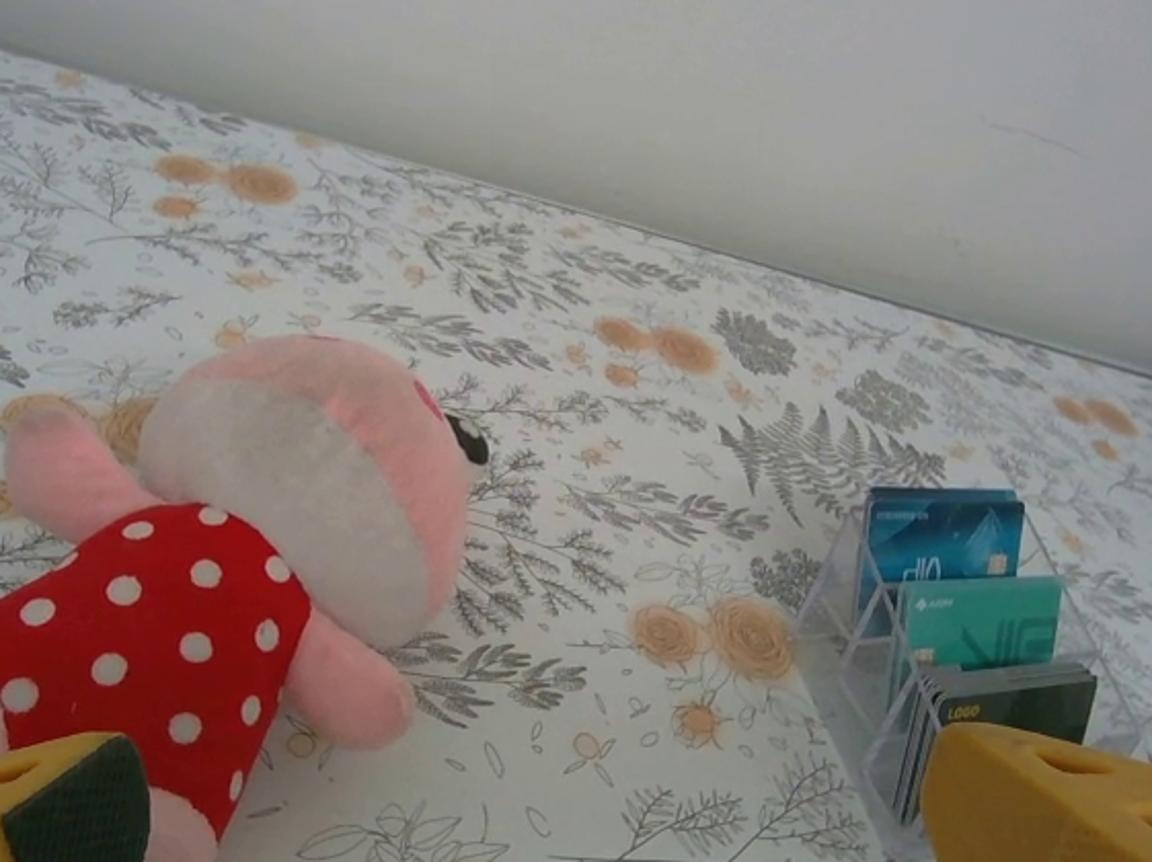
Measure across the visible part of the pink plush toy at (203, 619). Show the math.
True size ≈ 12.7 cm
Edge pixels: (13, 498), (391, 738)
Size in pixels = √((391 − 13)² + (738 − 498)²) = 448 px
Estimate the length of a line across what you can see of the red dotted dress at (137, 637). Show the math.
True size ≈ 7.2 cm
Edge pixels: (21, 587), (279, 699)
Size in pixels = √((279 − 21)² + (699 − 587)²) = 281 px
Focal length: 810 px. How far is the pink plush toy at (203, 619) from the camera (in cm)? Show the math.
Distance = focal length × true size ÷ size in pixels = 810 × 12.7 ÷ 448 = 23.0 cm
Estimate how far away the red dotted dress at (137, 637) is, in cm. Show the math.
Distance = focal length × true size ÷ size in pixels = 810 × 7.2 ÷ 281 = 20.8 cm
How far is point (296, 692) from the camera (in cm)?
22.8
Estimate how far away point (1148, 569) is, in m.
0.472
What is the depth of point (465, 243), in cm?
48.5
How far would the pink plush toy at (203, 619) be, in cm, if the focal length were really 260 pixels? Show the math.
Distance = focal length × true size ÷ size in pixels = 260 × 12.7 ÷ 448 = 7.4 cm
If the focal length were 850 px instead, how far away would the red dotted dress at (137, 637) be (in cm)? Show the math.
Distance = focal length × true size ÷ size in pixels = 850 × 7.2 ÷ 281 = 21.8 cm
